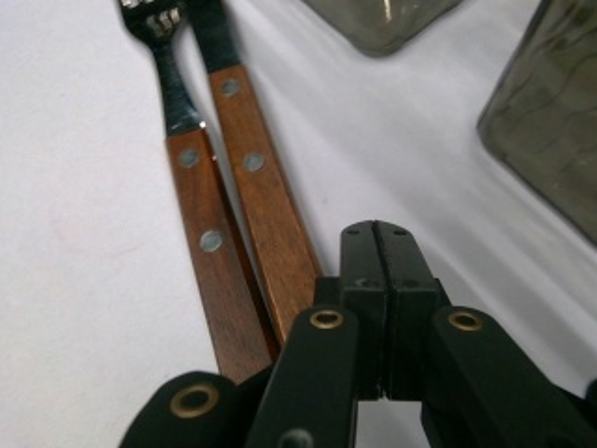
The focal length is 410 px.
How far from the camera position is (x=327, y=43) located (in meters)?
0.139

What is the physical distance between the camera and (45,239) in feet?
0.414

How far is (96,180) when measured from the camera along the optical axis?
5.17 inches

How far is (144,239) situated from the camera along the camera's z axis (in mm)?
122

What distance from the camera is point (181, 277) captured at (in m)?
0.117

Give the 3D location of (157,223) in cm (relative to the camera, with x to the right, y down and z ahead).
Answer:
(-4.1, 0.0, 12.4)

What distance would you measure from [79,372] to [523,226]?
0.420 feet

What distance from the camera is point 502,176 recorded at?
0.382 feet

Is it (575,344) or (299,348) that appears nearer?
(299,348)

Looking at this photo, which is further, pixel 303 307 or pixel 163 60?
pixel 163 60

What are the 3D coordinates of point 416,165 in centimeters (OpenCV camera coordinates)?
(3.6, -1.8, 12.0)

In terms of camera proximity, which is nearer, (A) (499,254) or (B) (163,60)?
(A) (499,254)

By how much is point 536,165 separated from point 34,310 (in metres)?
0.144

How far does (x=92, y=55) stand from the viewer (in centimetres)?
14.9

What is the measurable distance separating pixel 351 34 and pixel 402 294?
0.323 feet

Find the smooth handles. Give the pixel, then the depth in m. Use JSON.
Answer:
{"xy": [265, 210], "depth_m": 0.106}

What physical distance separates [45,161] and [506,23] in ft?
0.528

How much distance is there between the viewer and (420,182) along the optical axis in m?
0.118
